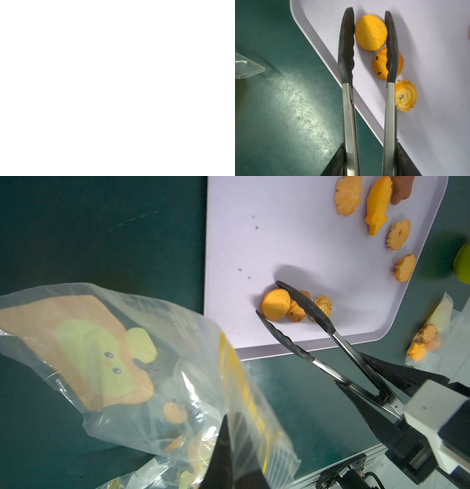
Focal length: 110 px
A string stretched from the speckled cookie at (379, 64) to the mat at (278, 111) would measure 0.156 m.
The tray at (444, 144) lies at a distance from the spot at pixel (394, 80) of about 0.143 m.
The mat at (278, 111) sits 0.172 m from the camera.
